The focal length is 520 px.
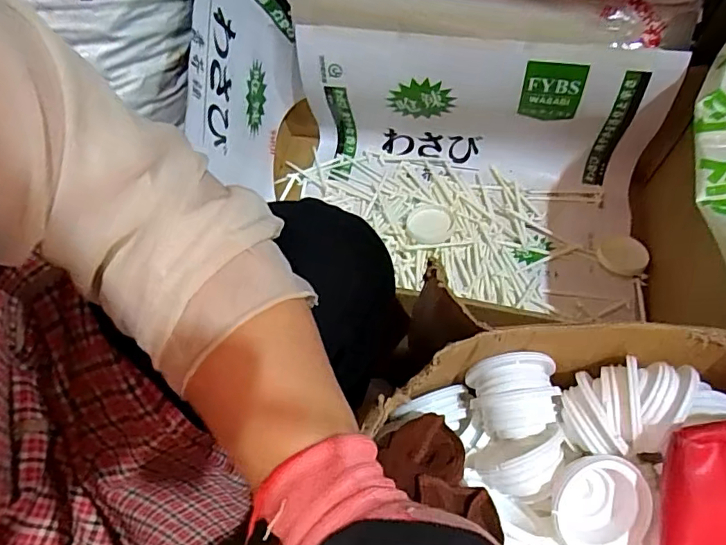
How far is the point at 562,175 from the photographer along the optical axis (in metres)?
0.903

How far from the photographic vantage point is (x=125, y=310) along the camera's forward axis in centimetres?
29.3

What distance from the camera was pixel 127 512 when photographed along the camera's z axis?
17.38 inches

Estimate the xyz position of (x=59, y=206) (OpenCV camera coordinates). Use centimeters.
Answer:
(-13.6, -3.0, 24.6)

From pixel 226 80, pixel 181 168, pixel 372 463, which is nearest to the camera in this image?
pixel 372 463

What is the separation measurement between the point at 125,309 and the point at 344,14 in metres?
0.601

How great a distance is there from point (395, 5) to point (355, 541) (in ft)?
2.314

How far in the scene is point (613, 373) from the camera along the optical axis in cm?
40.4

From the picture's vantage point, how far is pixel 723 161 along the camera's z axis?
0.550 m

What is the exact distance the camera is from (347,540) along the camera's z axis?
20.9 centimetres

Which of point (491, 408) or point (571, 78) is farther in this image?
point (571, 78)

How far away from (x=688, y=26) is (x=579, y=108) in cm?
17.5

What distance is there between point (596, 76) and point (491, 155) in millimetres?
222

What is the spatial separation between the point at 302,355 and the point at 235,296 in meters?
0.047

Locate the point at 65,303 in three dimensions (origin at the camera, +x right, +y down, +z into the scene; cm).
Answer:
(-19.9, 2.1, 36.5)

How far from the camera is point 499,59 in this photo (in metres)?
0.746

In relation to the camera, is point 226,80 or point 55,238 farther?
point 226,80

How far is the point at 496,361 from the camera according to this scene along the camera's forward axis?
407 millimetres

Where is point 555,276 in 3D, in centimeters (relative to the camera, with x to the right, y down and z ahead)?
(31.7, 0.6, 83.0)

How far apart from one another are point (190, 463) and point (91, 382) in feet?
0.347

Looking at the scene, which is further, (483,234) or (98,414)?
(483,234)

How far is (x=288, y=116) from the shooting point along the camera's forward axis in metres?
0.908

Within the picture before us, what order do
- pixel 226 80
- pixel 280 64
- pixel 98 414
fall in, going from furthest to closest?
pixel 280 64
pixel 226 80
pixel 98 414
